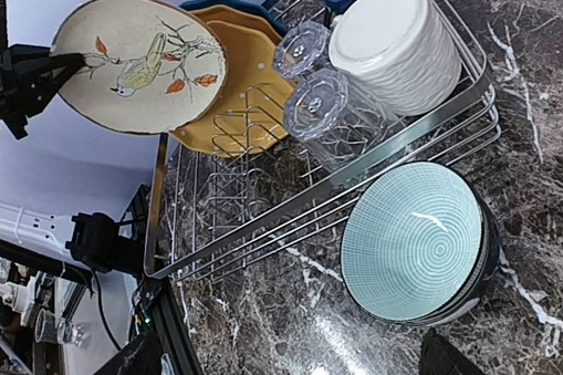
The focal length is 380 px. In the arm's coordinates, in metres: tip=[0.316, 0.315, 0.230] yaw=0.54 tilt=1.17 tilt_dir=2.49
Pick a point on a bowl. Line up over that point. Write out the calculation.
Bowl: at (416, 241)
Where the gripper would land: (488, 354)
Gap right in the image ≈ -0.034 m
Gap up in the image ≈ 0.095 m
Image right, in the arm's axes = (cos(yaw), sin(yaw)) = (cos(0.54), sin(0.54)) = (0.858, 0.514)
Image up, in the arm's axes = (-sin(yaw), cos(yaw)) = (-0.514, 0.858)
Move = gap right × image right + gap up × image up = -0.034 × (0.858, 0.514) + 0.095 × (-0.514, 0.858) = (-0.078, 0.064) m
Target = tip + move = (0.316, 0.315) + (-0.078, 0.064) = (0.238, 0.379) m
Length of the move = √((-0.078)² + 0.064²) = 0.101 m
Already lined up (within 0.02 m)? 0.101 ≥ 0.02, so no
